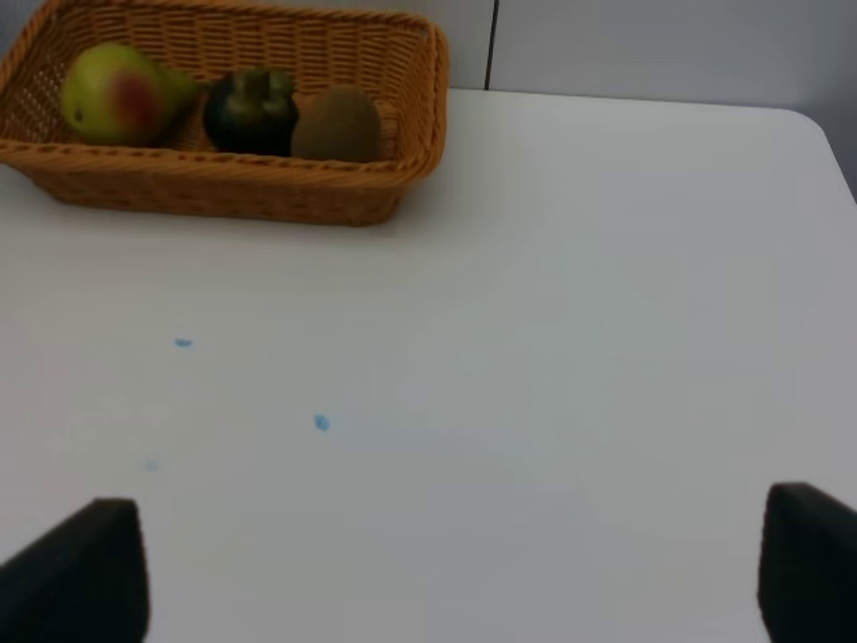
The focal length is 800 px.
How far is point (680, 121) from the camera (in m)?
0.709
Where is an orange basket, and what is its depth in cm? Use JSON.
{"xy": [394, 54], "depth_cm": 65.2}
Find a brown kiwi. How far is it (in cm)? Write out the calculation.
Pixel: (340, 126)
Endpoints: (297, 123), (380, 123)
Apparent span = 380 - 297 = 83 px
Actual span ≈ 5.9 cm
Distance from the camera = focal length * actual span / apparent span = 800 * 5.9 / 83 = 56.9 cm
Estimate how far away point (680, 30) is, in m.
0.667
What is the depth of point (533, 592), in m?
0.406
